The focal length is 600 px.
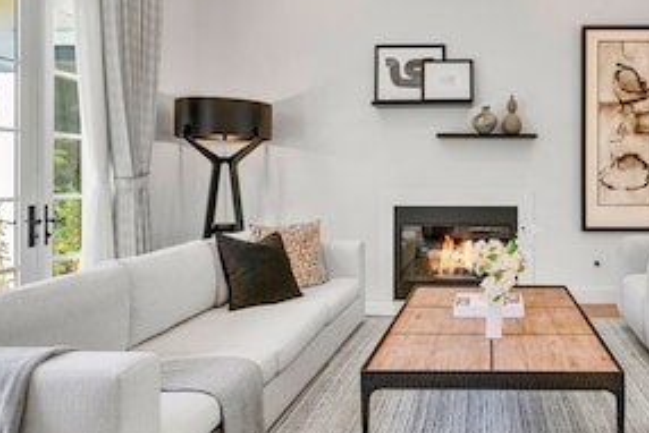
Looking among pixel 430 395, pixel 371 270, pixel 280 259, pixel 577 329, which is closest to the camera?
pixel 577 329

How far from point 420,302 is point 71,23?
8.64 feet

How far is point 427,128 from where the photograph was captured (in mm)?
4756

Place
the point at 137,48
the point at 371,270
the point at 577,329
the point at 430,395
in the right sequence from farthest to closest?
the point at 371,270, the point at 137,48, the point at 430,395, the point at 577,329

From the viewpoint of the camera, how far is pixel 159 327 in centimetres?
303

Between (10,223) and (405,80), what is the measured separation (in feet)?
8.90

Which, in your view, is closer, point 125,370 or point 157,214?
point 125,370

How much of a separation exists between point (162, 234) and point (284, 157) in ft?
3.47

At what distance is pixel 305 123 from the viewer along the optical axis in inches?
198

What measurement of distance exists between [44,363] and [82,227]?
2.40 meters

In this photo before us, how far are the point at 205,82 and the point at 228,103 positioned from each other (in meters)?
0.95

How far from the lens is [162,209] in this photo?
16.2 ft

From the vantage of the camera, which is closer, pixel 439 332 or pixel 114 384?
pixel 114 384

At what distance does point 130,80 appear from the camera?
4.12 metres

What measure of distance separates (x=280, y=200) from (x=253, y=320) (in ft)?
6.92

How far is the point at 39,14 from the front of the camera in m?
3.69

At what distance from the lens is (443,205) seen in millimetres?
4754

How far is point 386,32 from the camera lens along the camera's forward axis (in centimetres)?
477

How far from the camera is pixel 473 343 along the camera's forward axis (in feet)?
7.68

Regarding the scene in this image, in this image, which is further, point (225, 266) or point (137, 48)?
point (137, 48)

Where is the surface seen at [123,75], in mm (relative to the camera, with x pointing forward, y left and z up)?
(4061, 1157, 888)

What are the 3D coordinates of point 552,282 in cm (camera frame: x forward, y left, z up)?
(460, -186, -54)

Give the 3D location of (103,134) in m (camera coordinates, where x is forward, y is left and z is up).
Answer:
(3.96, 1.22, 0.51)
